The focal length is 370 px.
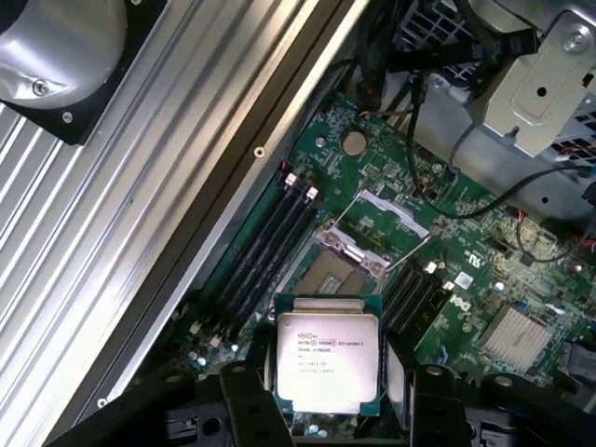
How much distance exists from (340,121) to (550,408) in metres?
0.260

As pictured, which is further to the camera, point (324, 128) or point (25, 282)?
point (25, 282)

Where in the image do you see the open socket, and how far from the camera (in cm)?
[333,276], 31.3 cm

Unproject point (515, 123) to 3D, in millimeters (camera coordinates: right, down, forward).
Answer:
(135, -65, 225)

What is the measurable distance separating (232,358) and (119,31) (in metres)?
0.301

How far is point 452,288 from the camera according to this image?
0.295 m

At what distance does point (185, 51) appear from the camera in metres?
0.329

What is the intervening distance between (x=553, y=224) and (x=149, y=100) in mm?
383

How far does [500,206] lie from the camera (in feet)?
1.021

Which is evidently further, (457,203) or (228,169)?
(457,203)

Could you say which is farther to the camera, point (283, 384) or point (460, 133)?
point (460, 133)

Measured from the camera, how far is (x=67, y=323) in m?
0.346

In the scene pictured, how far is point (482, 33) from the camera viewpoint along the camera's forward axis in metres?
0.215

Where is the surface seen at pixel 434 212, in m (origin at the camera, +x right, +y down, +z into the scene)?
(0.117, -0.013, 0.312)

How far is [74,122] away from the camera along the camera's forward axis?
325 mm

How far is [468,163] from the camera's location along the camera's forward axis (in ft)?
1.057

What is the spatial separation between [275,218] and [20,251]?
0.249 meters

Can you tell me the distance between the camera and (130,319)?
6.54 inches
